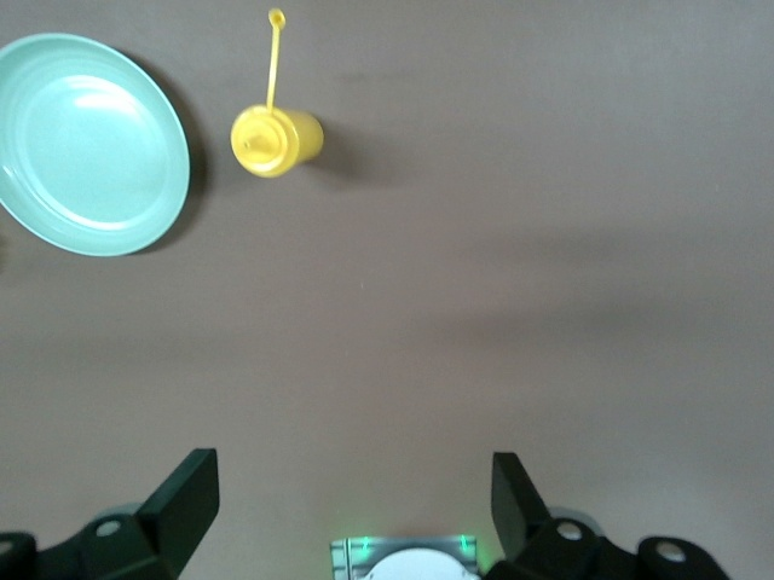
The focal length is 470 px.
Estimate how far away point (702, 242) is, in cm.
49.7
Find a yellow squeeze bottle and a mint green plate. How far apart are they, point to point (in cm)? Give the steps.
Yellow squeeze bottle: at (278, 139), depth ≈ 31.9 cm
Mint green plate: at (87, 143), depth ≈ 45.2 cm
Gap across the image ≈ 22.3 cm
Depth gap = 45.2 - 31.9 = 13.3 cm
Distance = sqrt(gap across the image^2 + depth gap^2) = sqrt(22.3^2 + 13.3^2) = 26.0 cm
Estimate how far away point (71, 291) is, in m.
0.509
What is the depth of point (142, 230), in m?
0.471
